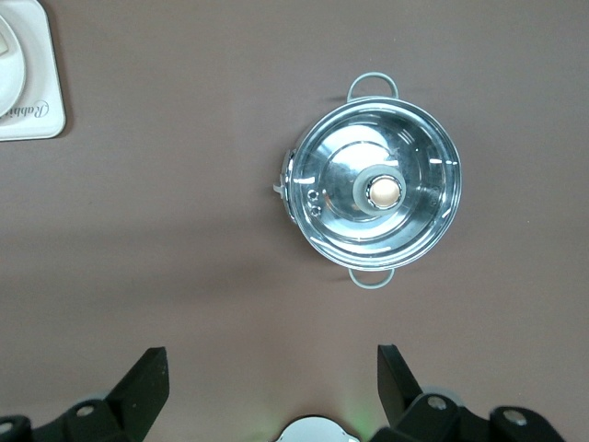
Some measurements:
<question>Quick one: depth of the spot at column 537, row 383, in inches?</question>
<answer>About 27.8 in.</answer>
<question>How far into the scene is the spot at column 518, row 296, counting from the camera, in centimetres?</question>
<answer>About 67.0 cm.</answer>
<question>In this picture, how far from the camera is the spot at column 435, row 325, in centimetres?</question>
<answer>About 67.9 cm.</answer>
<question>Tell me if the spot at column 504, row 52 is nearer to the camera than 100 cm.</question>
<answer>Yep.</answer>
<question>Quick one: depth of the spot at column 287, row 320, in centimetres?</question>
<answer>About 67.4 cm.</answer>
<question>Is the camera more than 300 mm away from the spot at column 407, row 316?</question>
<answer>Yep.</answer>
